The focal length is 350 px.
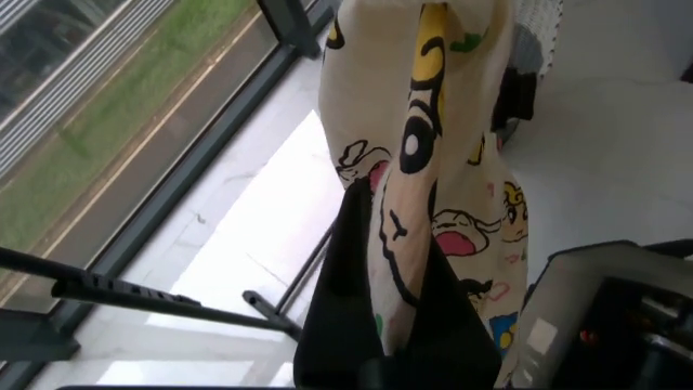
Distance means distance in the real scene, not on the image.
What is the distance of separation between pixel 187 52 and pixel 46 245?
2.740 ft

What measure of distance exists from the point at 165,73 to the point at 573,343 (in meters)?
1.43

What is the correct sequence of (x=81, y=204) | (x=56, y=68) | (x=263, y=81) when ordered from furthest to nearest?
(x=263, y=81), (x=81, y=204), (x=56, y=68)

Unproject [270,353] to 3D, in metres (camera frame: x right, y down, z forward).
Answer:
(-0.224, 0.489, 1.085)

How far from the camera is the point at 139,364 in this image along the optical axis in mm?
1172

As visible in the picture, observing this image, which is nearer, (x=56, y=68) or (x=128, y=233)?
(x=56, y=68)

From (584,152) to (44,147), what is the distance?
1.68 meters

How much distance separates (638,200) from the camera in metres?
1.00

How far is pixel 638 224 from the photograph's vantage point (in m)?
0.98

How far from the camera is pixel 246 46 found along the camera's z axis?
148.7 cm

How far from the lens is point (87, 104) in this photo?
110.8cm

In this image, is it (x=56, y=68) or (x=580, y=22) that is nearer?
(x=56, y=68)

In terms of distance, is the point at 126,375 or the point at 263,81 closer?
the point at 126,375

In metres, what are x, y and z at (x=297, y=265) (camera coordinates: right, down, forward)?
(-0.152, 0.236, 1.186)

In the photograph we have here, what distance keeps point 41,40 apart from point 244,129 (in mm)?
684

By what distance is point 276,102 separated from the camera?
150.5cm

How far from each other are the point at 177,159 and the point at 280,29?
711 mm

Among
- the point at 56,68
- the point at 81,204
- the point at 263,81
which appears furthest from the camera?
the point at 263,81

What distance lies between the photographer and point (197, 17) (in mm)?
1270

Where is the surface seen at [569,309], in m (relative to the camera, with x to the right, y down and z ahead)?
(0.451, 0.226, 0.693)

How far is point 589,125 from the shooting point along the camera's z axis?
113.5cm

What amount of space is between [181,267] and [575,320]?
3.956ft

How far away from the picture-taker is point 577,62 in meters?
1.24
